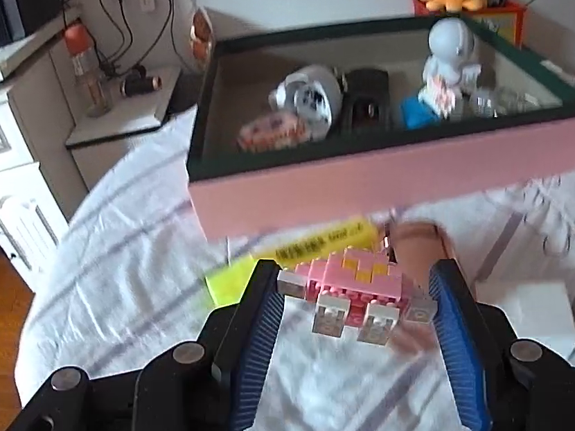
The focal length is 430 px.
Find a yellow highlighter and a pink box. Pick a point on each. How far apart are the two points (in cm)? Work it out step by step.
Yellow highlighter: at (225, 285), depth ≈ 21.7 cm
Pink box: at (345, 175), depth ≈ 25.9 cm
Offset across the image ≈ 8.6 cm
Depth offset = 25.9 - 21.7 = 4.2 cm
Straight-line distance = √(offset across the image² + depth offset²) = √(8.6² + 4.2²) = 9.6 cm
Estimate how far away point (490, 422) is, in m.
0.060
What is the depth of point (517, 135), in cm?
27.1
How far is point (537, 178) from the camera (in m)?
0.296
